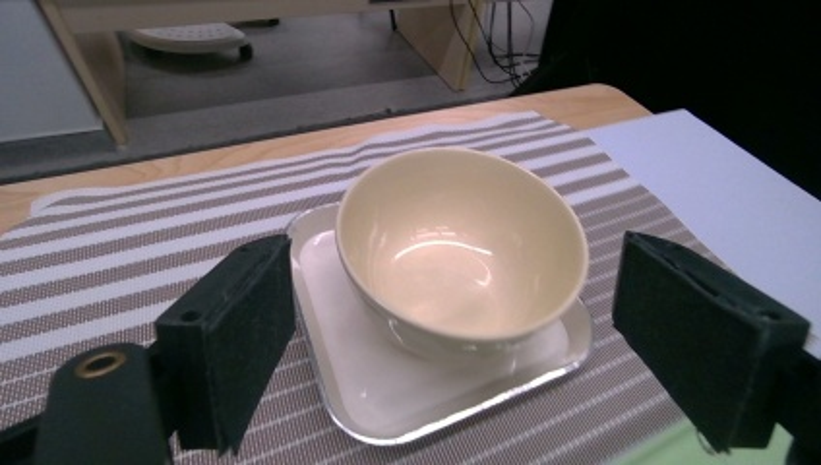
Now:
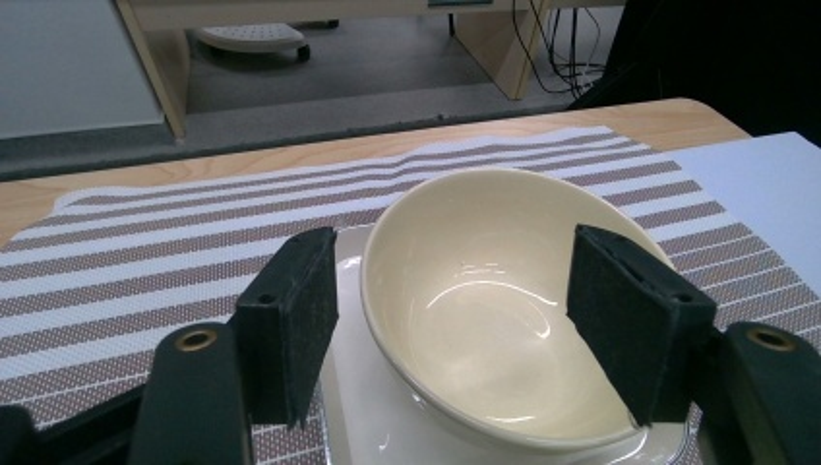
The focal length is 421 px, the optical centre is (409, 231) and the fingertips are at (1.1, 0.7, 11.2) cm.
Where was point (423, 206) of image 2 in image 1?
[381, 181]
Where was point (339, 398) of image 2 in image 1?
[323, 342]
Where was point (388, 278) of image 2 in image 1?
[358, 243]
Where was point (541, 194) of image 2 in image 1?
[480, 169]
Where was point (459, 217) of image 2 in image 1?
[412, 190]
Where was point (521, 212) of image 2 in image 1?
[462, 182]
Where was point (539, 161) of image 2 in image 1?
[477, 144]
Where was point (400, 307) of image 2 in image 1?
[369, 265]
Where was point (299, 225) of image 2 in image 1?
[270, 210]
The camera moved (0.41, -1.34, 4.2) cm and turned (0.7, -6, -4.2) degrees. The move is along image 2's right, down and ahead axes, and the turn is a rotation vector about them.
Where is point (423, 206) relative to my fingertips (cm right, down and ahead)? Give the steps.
Match in image 1: (381, 181)
Lens distortion: small
With the camera's turn undone = (381, 181) rotated by (-0.7, 6, 4.2) degrees = (429, 186)
Disparity in y = 186 − 206 = -20 px
Pixels from centre = 186 − 231 = -45 px
Depth = (focal length × move down − pixels from centre × move ahead) ÷ disparity = (421 × (-1.34) − (-45) × 4.2) ÷ (-20) = (-564.14 − (-189)) ÷ (-20) = -375.14 ÷ (-20) = 18.8 cm
Right of the camera = (x − centre x) × depth ÷ focal length = (423 − 409) × 18.8 ÷ 421 = 0.6 cm
Down from the camera = (y − centre y) × depth ÷ focal length = (206 − 231) × 18.8 ÷ 421 = -1.1 cm
Offset = (right, down, depth) − fingertips = (0.6, -1.1, 18.8) − (1.1, 0.7, 11.2) = (-0.5, -1.8, 7.6) cm
Would the fingertips close on that exact spot? no
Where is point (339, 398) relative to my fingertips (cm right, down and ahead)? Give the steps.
Match in image 1: (323, 342)
Lens distortion: small
With the camera's turn undone = (323, 342) rotated by (-0.7, 6, 4.2) degrees = (360, 341)
Disparity in y = 341 − 398 = -57 px
Pixels from centre = 341 − 231 = 110 px
Depth = (focal length × move down − pixels from centre × move ahead) ÷ disparity = (421 × (-1.34) − 110 × 4.2) ÷ (-57) = (-564.14 − 462) ÷ (-57) = -1026.14 ÷ (-57) = 18.0 cm
Right of the camera = (x − centre x) × depth ÷ focal length = (339 − 409) × 18.0 ÷ 421 = -3.0 cm
Down from the camera = (y − centre y) × depth ÷ focal length = (398 − 231) × 18.0 ÷ 421 = 7.1 cm
Offset = (right, down, depth) − fingertips = (-3.0, 7.1, 18.0) − (1.1, 0.7, 11.2) = (-4.1, 6.4, 6.8) cm
Would the fingertips close on that exact spot? no
